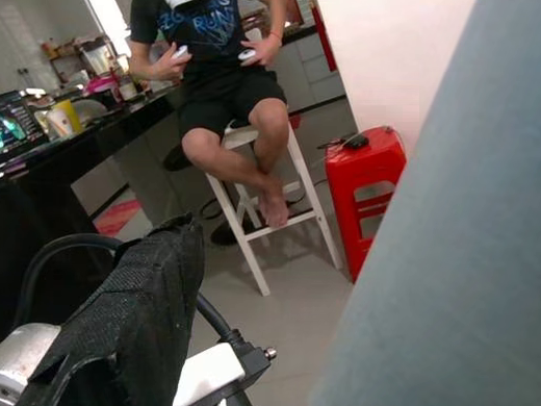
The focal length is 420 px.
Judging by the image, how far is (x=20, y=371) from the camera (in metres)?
0.235

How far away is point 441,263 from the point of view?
93mm

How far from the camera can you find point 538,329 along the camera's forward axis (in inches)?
3.22

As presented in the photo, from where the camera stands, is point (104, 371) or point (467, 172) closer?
point (104, 371)

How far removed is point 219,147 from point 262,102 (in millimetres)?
227

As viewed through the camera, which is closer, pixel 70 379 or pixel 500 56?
pixel 70 379

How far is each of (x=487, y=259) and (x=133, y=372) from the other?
0.071 meters

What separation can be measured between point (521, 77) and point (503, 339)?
0.054 metres

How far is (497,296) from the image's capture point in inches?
3.35

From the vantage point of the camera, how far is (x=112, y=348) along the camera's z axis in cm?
6.4

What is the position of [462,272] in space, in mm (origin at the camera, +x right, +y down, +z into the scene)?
(42, 15, 90)

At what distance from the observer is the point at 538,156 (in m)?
0.082

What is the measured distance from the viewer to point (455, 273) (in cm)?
9.1

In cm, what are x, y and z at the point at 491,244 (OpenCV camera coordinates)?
(4.6, 0.9, 8.6)

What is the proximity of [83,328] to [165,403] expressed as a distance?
19 millimetres

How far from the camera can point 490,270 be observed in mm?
86

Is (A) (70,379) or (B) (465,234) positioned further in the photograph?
(B) (465,234)
